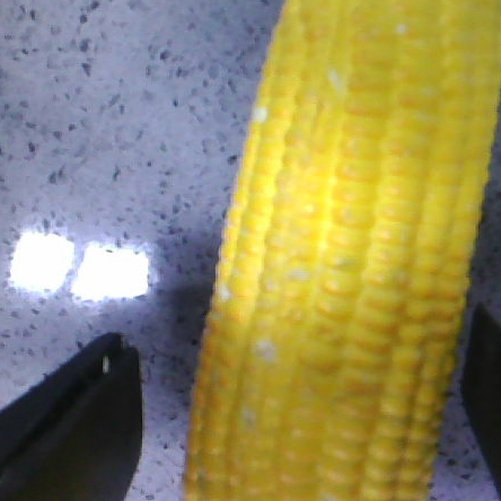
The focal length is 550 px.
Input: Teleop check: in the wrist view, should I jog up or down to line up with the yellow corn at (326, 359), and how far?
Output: Moving 12 mm up aligns it.
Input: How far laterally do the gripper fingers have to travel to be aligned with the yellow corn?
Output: 4 mm to the right to line up with the yellow corn.
